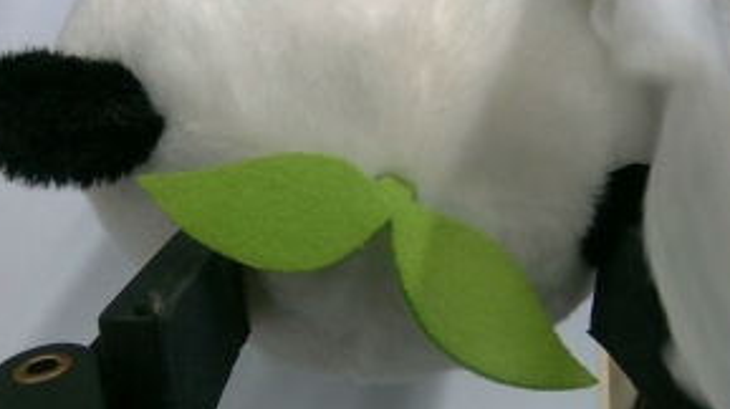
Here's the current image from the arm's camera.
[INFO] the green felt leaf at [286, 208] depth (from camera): 2.7 inches
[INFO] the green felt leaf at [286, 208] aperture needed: 0.5 inches
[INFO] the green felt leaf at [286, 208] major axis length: 1.0 inches
